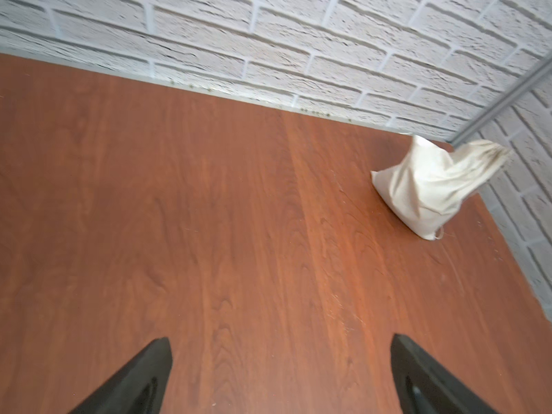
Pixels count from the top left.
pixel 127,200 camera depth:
35.0 cm
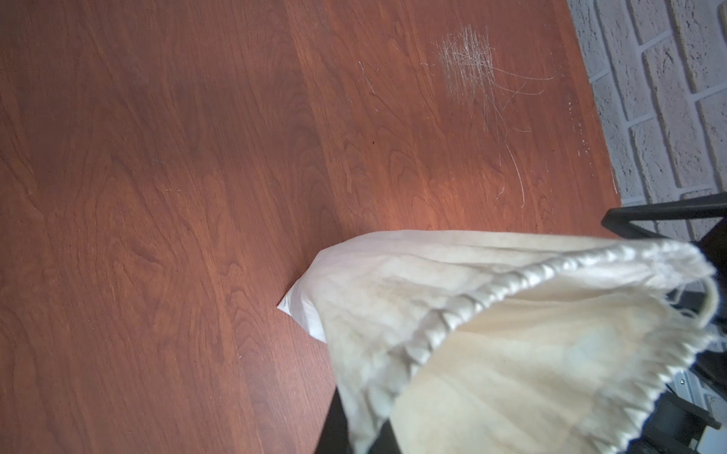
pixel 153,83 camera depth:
32.6 cm
